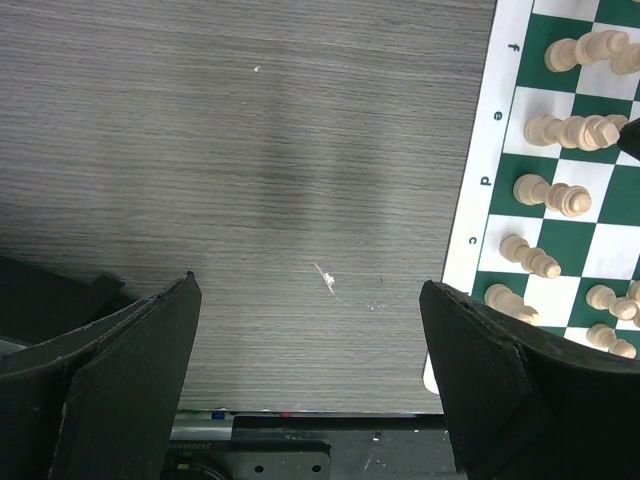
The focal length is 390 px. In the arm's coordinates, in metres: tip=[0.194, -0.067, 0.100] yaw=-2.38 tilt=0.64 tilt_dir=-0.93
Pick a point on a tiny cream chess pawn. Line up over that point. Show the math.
Tiny cream chess pawn: pixel (516, 250)
Where the gripper would land: (300, 236)
Error right in the picture ≈ 0.130 m
Error up in the picture ≈ -0.008 m
Picture right, in the arm's axes = (cos(yaw), sin(yaw)) = (cos(-2.38), sin(-2.38)) = (-0.724, -0.690)
Picture up, in the arm's axes = (-sin(yaw), cos(yaw)) = (0.690, -0.724)
Move = error right × picture right + error up × picture up = 0.130 × (-0.724, -0.690) + (-0.008) × (0.690, -0.724) = (-0.100, -0.084) m
Target = tip + move = (0.194, -0.067) + (-0.100, -0.084) = (0.094, -0.151) m
Length of the move = √((-0.100)² + (-0.084)²) = 0.131 m
Lined up already (within 0.02 m)? 0.131 ≥ 0.02, so no
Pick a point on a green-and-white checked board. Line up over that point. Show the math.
Green-and-white checked board: pixel (594, 245)
Where the gripper would land: (300, 236)
Error right in the picture ≈ 0.190 m
Error up in the picture ≈ -0.009 m
Picture right, in the arm's axes = (cos(yaw), sin(yaw)) = (cos(-2.38), sin(-2.38)) = (-0.724, -0.690)
Picture up, in the arm's axes = (-sin(yaw), cos(yaw)) = (0.690, -0.724)
Move = error right × picture right + error up × picture up = 0.190 × (-0.724, -0.690) + (-0.009) × (0.690, -0.724) = (-0.144, -0.125) m
Target = tip + move = (0.194, -0.067) + (-0.144, -0.125) = (0.050, -0.192) m
Length of the move = √((-0.144)² + (-0.125)²) = 0.191 m
Lined up already (within 0.02 m)? 0.191 ≥ 0.02, so no
